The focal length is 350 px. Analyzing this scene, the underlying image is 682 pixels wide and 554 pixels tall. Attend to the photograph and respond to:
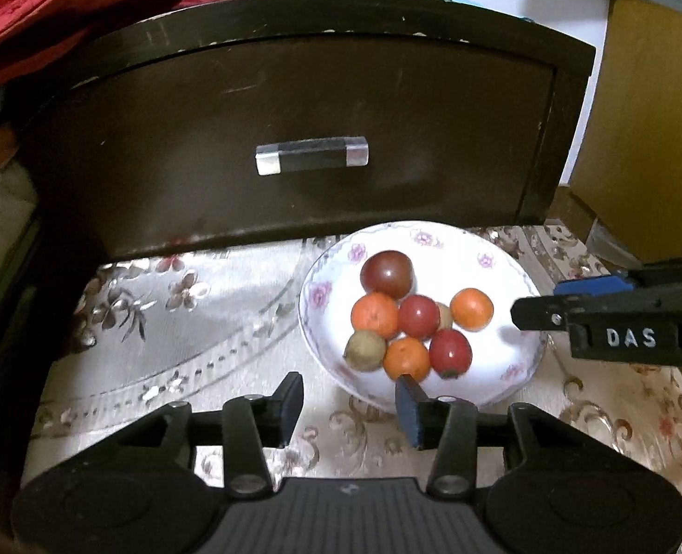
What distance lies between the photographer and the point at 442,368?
20.8 centimetres

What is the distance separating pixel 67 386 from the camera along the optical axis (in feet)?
0.689

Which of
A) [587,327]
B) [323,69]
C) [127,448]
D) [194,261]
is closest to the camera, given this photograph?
[127,448]

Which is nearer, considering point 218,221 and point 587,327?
point 587,327

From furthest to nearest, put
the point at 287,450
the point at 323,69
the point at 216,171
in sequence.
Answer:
1. the point at 216,171
2. the point at 323,69
3. the point at 287,450

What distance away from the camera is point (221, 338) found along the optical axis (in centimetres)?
25.4

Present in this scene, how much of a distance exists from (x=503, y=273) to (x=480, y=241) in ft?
0.116

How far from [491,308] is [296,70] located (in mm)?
230

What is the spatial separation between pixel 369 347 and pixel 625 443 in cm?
21.2

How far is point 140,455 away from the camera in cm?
6.0

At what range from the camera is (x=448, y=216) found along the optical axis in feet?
1.120

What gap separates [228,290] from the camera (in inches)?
11.31

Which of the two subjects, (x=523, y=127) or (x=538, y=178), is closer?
(x=523, y=127)

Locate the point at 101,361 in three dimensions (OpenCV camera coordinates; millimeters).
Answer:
(-200, 66, 232)

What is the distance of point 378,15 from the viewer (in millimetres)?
198

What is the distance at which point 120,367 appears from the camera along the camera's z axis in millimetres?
229

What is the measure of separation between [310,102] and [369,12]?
0.086 metres

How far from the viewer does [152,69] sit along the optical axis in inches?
7.82

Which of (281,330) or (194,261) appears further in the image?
(194,261)

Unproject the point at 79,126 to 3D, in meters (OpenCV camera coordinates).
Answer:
(-0.223, -0.133, 0.210)

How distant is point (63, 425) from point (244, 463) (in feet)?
0.786

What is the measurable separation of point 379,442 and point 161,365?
17.0 centimetres

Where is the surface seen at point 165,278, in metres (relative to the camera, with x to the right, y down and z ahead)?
(-0.164, 0.000, 0.295)
